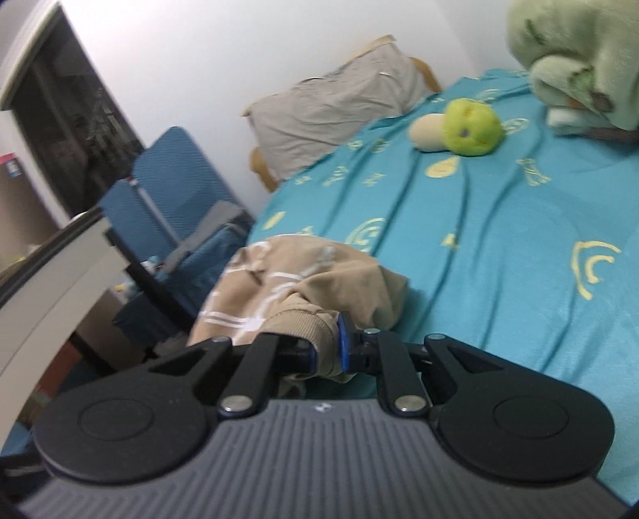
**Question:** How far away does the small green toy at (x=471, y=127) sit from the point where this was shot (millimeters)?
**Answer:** 429 millimeters.

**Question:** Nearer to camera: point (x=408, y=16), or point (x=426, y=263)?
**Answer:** Point (x=426, y=263).

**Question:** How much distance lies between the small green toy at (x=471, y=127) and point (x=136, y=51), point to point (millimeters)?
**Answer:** 1553 millimeters.

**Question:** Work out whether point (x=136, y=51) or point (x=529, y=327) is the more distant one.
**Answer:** Point (x=136, y=51).

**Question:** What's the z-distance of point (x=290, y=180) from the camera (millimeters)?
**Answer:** 971 millimeters.

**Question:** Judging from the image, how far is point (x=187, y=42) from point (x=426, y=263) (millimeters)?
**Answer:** 1422 millimeters.

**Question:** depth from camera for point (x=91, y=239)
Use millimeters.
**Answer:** 633 millimeters.

